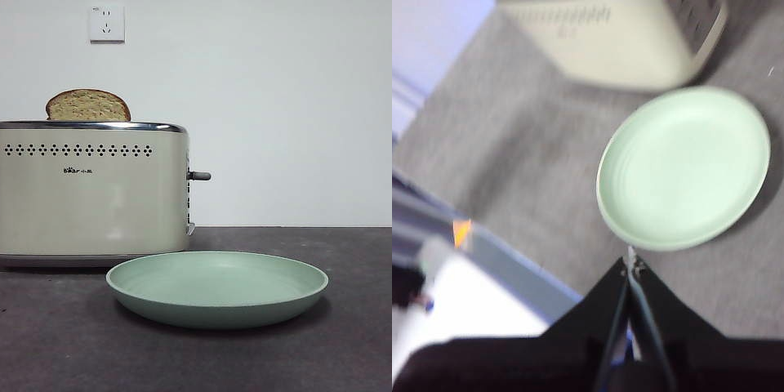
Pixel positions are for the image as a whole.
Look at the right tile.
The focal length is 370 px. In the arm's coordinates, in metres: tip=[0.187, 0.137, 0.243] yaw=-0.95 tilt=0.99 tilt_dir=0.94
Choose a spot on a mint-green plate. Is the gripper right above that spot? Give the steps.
Mint-green plate: at (686, 168)
Spot straight below the gripper: (746, 355)
Error right in the image: about -0.033 m
Error up in the image: about 0.199 m
Image right, in the arm's axes = (cos(yaw), sin(yaw)) = (cos(-0.95), sin(-0.95)) = (0.582, -0.813)
Image up, in the arm's axes = (-sin(yaw), cos(yaw)) = (0.813, 0.582)
Move = error right * image right + error up * image up = -0.033 * (0.582, -0.813) + 0.199 * (0.813, 0.582) = (0.143, 0.143) m
Target = tip + move = (0.187, 0.137) + (0.143, 0.143) = (0.330, 0.280) m
Length of the move = sqrt(0.143^2 + 0.143^2) = 0.202 m
Lined up (within 0.02 m)? 0.202 >= 0.02, so no
